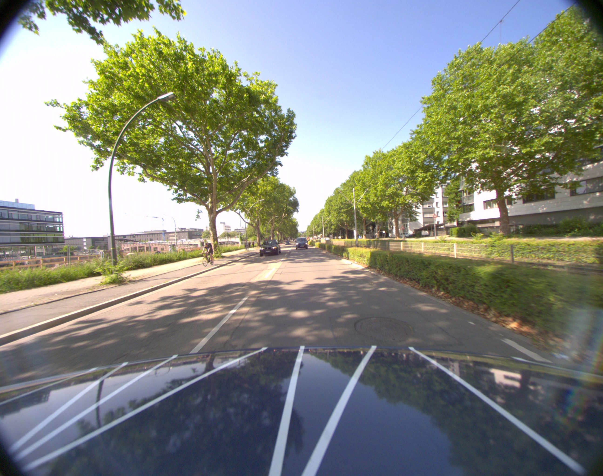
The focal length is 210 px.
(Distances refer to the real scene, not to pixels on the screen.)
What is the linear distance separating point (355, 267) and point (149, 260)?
15418 millimetres

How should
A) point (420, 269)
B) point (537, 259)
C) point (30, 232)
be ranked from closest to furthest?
point (420, 269)
point (537, 259)
point (30, 232)

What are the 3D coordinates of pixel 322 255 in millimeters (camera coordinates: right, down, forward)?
(1780, 1393, 19222)

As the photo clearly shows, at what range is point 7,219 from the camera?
6718cm

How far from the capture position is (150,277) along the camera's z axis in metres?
11.6

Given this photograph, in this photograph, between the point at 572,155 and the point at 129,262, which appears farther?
the point at 572,155

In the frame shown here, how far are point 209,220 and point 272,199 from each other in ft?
58.3

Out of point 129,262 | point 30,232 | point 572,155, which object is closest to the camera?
point 129,262

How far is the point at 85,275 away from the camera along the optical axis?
37.3 ft

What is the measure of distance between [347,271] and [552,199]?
1429 inches

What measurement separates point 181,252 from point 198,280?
1395cm

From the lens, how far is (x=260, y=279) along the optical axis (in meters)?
9.27

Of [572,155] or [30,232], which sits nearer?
[572,155]

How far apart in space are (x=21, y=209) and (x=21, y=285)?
4059 inches

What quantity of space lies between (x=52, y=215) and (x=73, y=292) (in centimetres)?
11013

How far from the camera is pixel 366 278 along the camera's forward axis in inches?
321

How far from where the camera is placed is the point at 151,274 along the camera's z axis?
12.5 metres

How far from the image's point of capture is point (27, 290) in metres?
8.82

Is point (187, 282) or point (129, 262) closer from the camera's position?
point (187, 282)

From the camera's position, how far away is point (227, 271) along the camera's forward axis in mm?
12989

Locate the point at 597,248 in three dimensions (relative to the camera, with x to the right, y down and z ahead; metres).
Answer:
(10.10, 0.26, 7.27)

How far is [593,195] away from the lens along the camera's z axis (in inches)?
945

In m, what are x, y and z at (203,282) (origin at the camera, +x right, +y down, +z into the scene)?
(-4.56, 1.95, 9.78)
